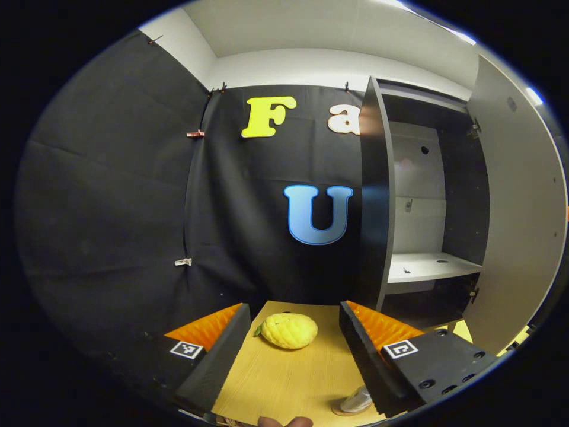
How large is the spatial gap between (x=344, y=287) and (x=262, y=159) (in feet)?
2.573

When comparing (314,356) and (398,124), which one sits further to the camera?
(398,124)

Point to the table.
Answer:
[283,379]

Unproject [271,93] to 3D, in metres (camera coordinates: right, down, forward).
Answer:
(-0.083, -0.746, 0.841)

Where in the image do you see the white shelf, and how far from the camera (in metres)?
(428, 265), 0.422 metres

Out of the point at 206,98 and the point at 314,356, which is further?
the point at 206,98

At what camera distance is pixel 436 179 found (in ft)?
2.004

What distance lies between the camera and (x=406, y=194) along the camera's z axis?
63.8 centimetres

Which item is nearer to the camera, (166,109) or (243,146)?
(166,109)

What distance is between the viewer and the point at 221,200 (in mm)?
845

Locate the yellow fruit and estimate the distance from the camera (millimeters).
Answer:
[289,330], 474 millimeters

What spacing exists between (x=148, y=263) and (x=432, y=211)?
1146 millimetres

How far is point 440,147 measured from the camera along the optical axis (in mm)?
574

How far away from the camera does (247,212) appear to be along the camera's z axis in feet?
2.781

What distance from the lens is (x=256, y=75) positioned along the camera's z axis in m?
0.857

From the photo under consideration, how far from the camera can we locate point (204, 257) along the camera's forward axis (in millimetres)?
840

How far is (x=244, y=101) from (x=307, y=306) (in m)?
1.230

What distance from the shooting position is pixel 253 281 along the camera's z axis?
0.850 m

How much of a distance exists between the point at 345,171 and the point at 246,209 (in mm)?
492

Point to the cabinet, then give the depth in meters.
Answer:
(425, 237), 0.618 meters

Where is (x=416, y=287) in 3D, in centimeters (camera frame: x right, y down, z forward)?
(52.2, 33.7, 56.5)
